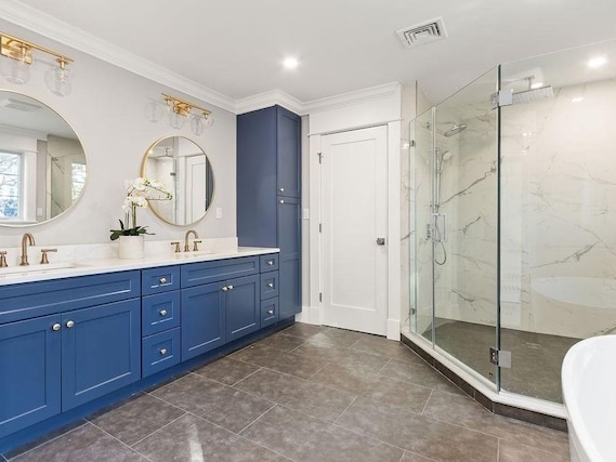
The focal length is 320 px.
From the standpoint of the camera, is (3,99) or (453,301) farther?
(453,301)

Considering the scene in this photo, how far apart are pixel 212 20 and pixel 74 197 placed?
1566 millimetres

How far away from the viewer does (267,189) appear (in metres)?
3.47

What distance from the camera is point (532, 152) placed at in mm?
3122

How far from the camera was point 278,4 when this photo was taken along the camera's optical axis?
2007 mm

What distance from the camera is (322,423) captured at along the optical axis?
1851 mm

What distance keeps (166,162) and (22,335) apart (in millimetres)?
1781

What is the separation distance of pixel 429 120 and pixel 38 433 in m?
3.67

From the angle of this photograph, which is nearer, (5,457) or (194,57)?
(5,457)

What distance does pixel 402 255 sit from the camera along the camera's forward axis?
325 centimetres

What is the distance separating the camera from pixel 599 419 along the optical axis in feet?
3.64

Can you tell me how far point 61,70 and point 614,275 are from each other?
14.8 ft

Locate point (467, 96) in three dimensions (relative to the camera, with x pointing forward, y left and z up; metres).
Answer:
(2.84, -1.36, 1.15)

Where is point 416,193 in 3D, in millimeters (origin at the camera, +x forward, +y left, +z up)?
(3271, -1069, 377)

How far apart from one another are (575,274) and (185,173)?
3.64 meters

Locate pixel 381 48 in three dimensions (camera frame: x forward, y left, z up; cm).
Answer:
(255, -57, 143)

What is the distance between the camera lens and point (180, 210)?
304 centimetres

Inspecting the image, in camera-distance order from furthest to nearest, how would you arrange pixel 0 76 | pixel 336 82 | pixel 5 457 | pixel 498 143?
pixel 336 82, pixel 498 143, pixel 0 76, pixel 5 457

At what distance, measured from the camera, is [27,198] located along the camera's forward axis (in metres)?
2.03

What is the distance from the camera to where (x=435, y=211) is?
315cm

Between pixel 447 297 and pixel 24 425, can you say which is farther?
pixel 447 297

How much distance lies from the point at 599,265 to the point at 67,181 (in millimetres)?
4239

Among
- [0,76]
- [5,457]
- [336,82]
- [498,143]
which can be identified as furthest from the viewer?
[336,82]
